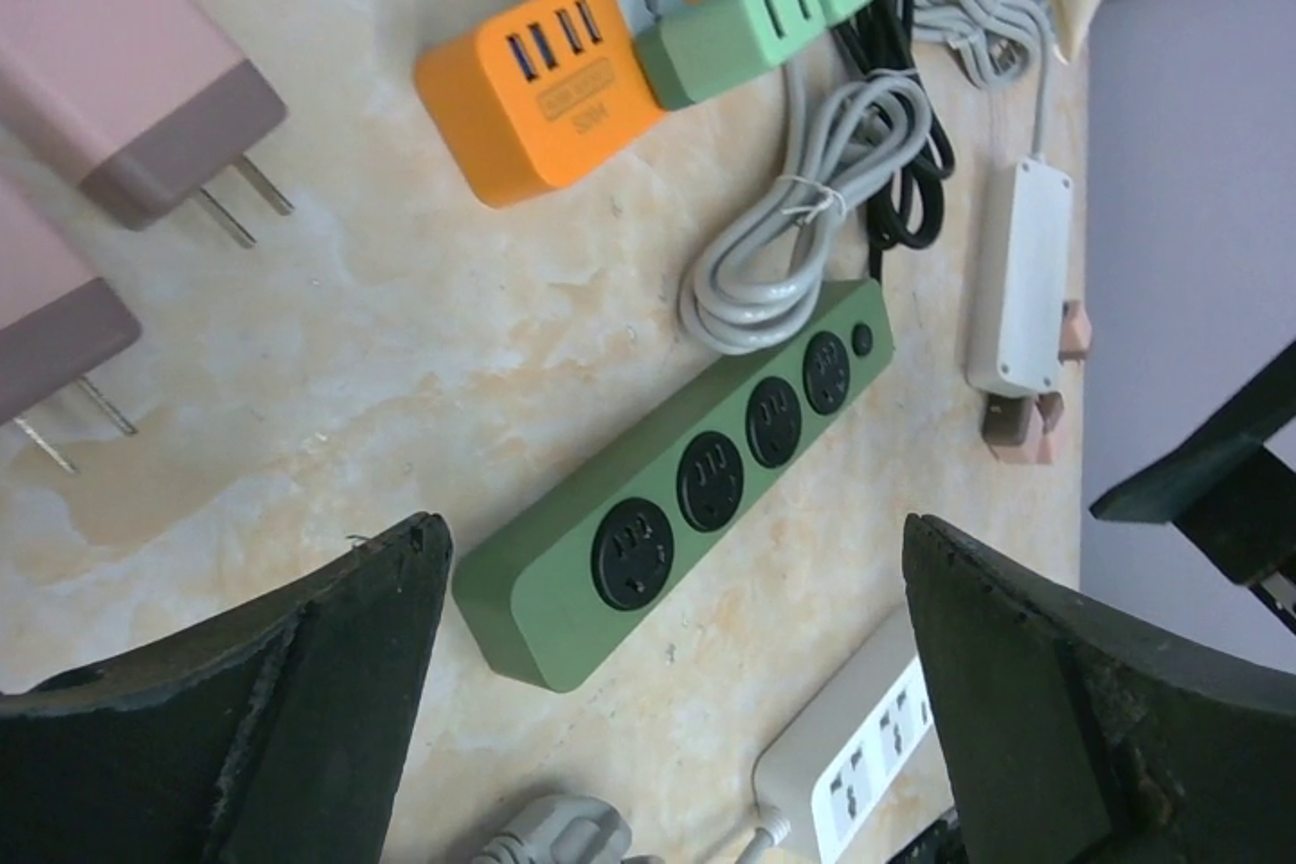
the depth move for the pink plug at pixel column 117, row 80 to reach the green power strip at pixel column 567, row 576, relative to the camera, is farther
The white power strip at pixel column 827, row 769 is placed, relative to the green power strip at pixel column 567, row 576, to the right in this shot.
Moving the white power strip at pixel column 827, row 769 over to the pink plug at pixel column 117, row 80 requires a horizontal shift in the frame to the left.
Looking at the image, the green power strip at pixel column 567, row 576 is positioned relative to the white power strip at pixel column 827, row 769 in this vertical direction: up.
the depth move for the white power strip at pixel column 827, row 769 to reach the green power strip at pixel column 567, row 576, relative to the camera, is closer
